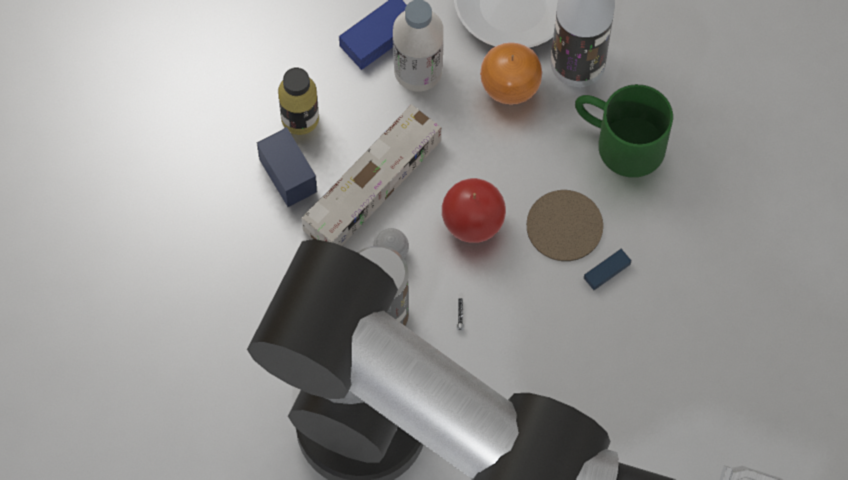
The distance from the bottle at 418,47 to the block at 372,34 is 11 cm.
The distance from the point at 308,370 to the point at 409,162 is 44 cm.
The distance from the point at 631,120 to the point at 644,165 is 7 cm.
The distance from the point at 743,452 to the point at 481,82 is 52 cm.
The block at 372,34 has a depth from the camera of 268 cm.
Measured from the camera, the bottle at 418,47 is 259 cm away.
